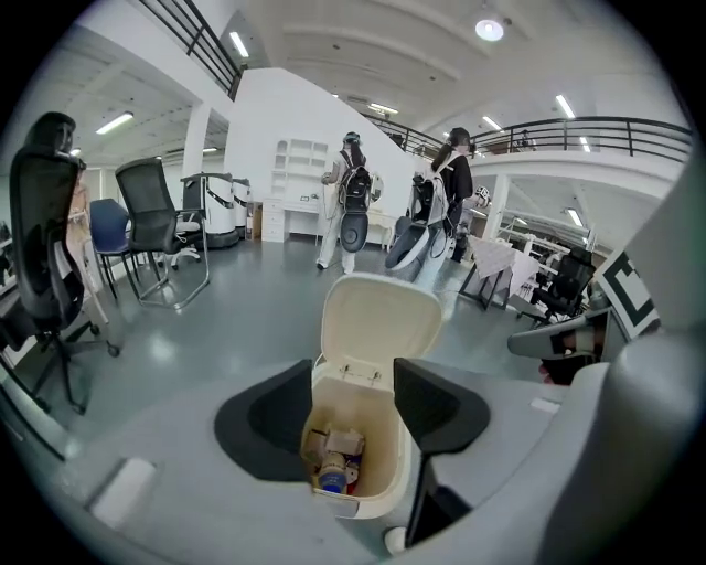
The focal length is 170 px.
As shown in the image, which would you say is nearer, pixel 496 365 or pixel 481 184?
pixel 496 365

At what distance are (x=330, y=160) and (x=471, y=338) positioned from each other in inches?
138.30

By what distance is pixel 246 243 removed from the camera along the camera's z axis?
8.163 feet

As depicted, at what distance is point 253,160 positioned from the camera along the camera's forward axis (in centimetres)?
252.4

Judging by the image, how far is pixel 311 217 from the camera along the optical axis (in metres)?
3.381

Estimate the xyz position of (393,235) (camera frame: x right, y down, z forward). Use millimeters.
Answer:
(900, -904, 3429)

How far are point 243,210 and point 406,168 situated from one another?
3.435 meters

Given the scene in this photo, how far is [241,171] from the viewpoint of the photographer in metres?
2.558

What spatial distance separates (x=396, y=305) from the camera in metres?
0.245

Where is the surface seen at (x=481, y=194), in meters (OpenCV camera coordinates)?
(1.026, -0.656, 1.033)

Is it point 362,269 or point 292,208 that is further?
point 292,208

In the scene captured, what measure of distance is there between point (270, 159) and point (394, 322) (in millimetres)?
3645

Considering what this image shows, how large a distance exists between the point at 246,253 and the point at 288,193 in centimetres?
157.7

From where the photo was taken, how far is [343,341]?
0.305 meters

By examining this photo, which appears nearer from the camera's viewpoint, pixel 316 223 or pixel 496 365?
pixel 496 365

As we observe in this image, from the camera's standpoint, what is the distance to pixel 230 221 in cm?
209.0

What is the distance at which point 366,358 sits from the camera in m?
0.322

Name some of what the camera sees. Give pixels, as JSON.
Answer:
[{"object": "trash", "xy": [332, 457]}]
